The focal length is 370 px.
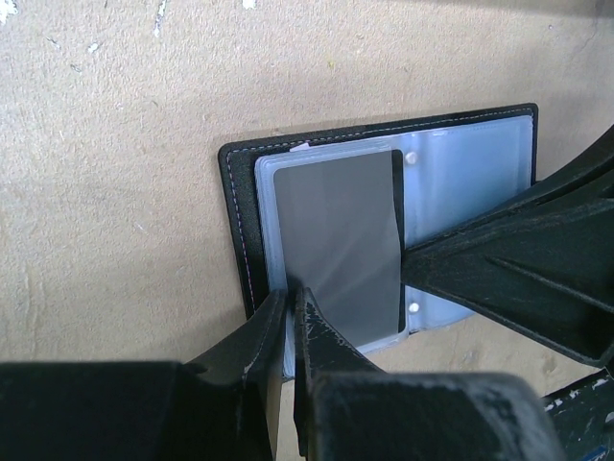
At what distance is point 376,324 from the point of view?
0.556ft

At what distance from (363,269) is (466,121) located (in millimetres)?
82

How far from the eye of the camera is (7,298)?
119mm

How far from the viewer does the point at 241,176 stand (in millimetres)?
135

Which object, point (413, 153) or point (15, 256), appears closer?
point (15, 256)

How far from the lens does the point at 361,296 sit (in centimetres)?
16.2

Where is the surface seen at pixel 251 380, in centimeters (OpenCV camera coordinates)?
(-1.0, 2.6, 6.5)

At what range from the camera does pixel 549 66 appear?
18.9 cm

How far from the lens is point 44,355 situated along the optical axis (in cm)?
12.7

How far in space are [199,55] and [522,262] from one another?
0.457 feet

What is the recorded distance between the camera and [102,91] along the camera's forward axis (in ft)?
0.384

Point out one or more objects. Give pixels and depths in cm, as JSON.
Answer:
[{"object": "card holder", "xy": [234, 221], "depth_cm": 13.8}, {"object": "grey credit card", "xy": [336, 249], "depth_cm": 15.2}]

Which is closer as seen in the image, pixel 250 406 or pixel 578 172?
pixel 250 406

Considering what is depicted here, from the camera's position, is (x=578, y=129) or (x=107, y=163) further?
(x=578, y=129)

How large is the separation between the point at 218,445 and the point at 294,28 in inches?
5.30

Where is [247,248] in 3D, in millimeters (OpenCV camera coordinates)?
(-24, 5, 141)

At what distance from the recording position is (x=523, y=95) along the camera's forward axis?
0.186 metres

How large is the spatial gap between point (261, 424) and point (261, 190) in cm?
8.3
